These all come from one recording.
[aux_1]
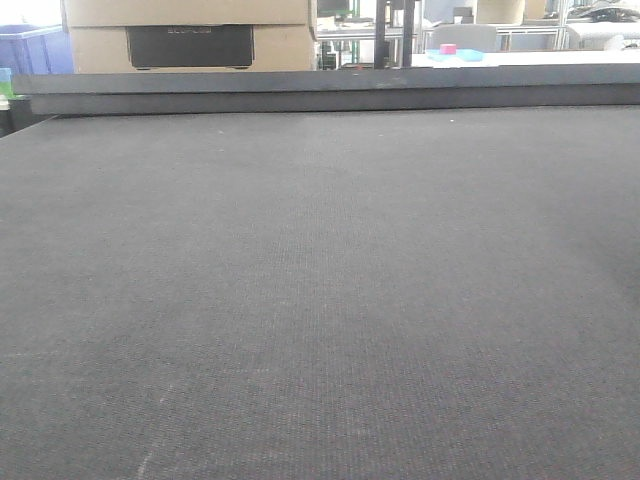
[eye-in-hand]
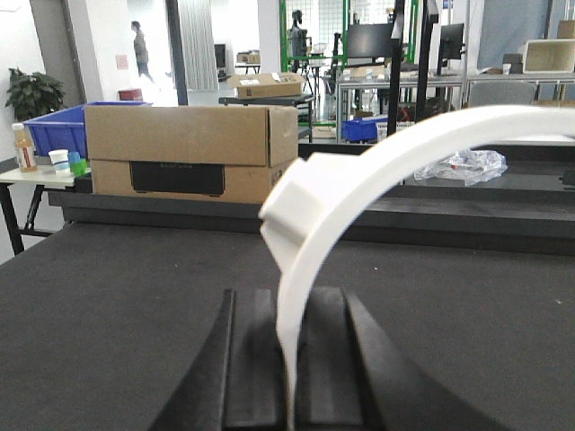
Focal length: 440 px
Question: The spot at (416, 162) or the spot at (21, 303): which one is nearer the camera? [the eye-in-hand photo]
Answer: The spot at (416, 162).

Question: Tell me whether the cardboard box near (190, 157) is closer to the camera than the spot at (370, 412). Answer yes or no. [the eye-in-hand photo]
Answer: No.

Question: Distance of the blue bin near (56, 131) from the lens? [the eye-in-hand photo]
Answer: About 168.0 cm.

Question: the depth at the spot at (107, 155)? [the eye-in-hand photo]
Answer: About 105.7 cm.

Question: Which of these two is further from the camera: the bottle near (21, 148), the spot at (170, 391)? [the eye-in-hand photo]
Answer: The bottle near (21, 148).

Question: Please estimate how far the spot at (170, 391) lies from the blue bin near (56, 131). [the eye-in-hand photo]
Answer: About 141.2 cm.

